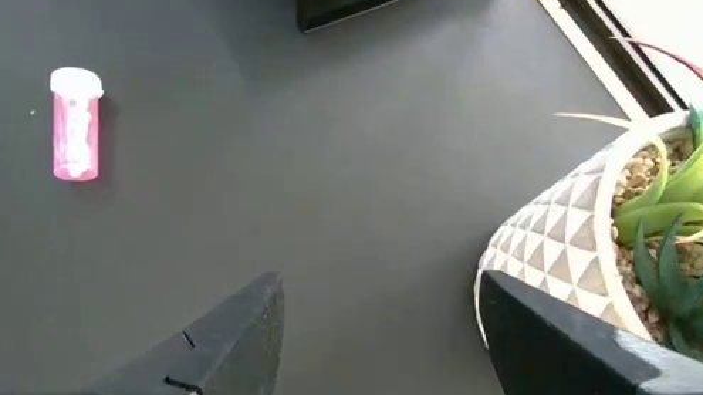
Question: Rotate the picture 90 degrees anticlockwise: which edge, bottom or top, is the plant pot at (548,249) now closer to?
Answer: Top.

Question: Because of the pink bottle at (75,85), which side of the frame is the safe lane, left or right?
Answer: Right.

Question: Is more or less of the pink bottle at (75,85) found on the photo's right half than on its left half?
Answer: Less.

